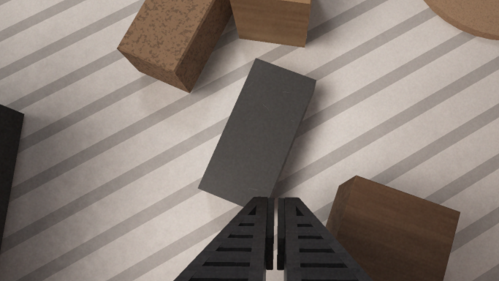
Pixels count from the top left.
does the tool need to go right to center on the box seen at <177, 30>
no
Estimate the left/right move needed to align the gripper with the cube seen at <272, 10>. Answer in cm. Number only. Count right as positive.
-0.2
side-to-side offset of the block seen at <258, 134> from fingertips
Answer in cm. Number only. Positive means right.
-0.8
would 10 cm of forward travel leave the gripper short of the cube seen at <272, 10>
no
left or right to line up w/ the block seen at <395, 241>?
right
